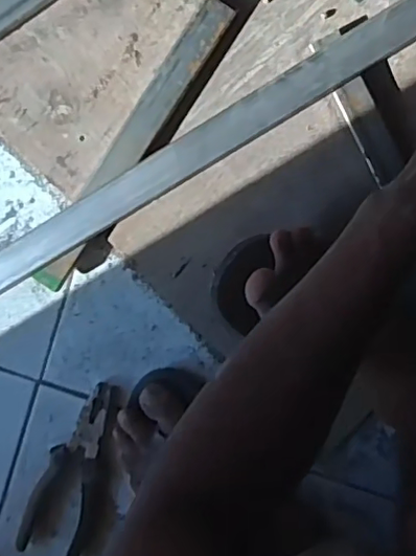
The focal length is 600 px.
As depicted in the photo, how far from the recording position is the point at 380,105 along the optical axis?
0.548 metres

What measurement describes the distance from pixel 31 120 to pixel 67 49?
0.267 feet

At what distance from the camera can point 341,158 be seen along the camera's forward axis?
0.571 meters

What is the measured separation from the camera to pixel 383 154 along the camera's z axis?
552 millimetres

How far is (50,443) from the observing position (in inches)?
28.83

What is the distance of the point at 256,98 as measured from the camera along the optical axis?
0.502 metres

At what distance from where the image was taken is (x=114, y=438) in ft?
2.276

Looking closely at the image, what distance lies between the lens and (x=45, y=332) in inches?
27.45

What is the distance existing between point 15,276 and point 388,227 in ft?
1.250

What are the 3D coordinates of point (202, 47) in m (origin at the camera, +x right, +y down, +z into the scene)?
(-0.006, -0.225, 0.567)

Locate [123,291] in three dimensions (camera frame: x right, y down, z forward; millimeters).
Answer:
(-84, 9, 664)

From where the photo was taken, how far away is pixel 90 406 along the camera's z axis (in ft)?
2.273

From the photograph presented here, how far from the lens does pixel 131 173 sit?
551 millimetres

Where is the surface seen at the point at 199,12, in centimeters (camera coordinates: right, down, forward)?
(-0.9, -25.7, 55.8)

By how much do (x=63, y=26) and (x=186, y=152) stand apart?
20.5 centimetres

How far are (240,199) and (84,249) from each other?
17.3 centimetres
